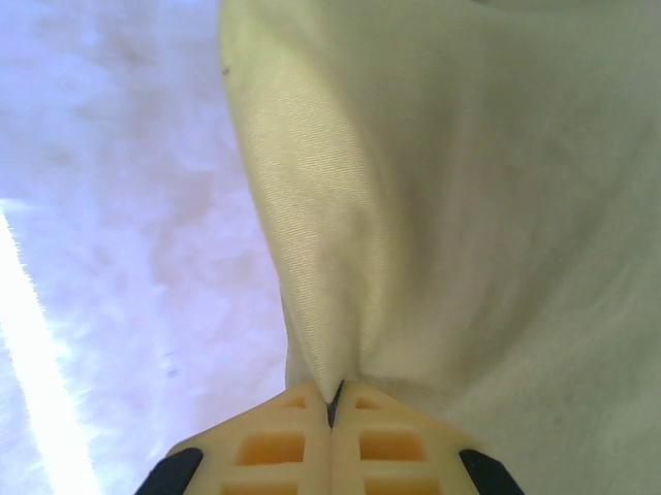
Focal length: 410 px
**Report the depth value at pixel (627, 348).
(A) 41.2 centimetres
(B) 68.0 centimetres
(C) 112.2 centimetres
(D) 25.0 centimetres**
(D) 25.0 centimetres

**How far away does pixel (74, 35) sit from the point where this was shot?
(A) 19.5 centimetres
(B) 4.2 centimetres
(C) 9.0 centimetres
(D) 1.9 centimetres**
(A) 19.5 centimetres

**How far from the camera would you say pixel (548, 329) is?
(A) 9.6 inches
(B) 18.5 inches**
(A) 9.6 inches

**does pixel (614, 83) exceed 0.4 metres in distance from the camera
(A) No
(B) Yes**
(A) No

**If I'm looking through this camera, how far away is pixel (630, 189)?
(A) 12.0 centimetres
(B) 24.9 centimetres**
(B) 24.9 centimetres

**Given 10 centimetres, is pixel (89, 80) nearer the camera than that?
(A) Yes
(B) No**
(B) No

